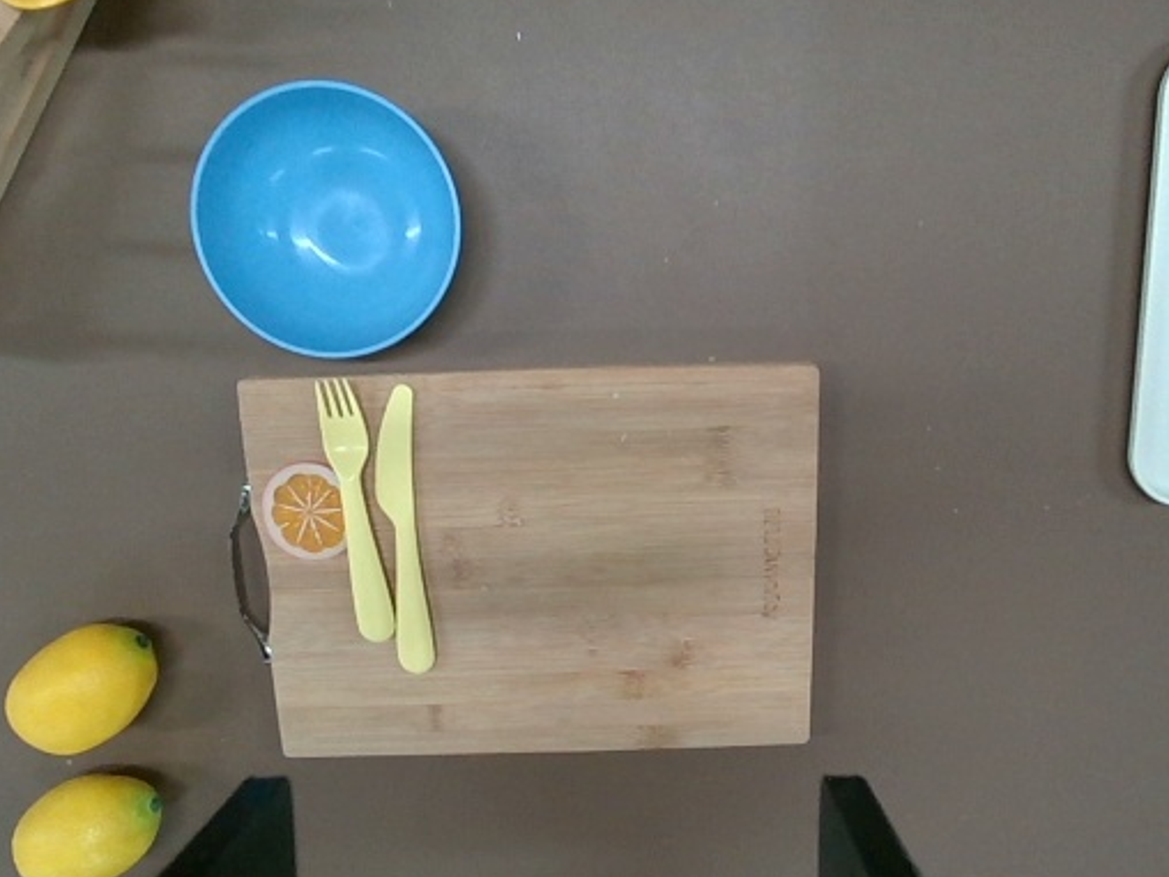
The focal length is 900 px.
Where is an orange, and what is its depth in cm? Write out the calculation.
Position in the image: (302, 493)
Edge pixels: (302, 463), (302, 558)
Apparent size = 558 − 463 = 95 px
Physical size ≈ 5.6 cm
Distance from the camera = focal length × physical size ÷ apparent size = 900 × 5.6 ÷ 95 = 53.1 cm
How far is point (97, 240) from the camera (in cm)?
49.0
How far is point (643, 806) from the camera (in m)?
0.573
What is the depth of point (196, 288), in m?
0.497
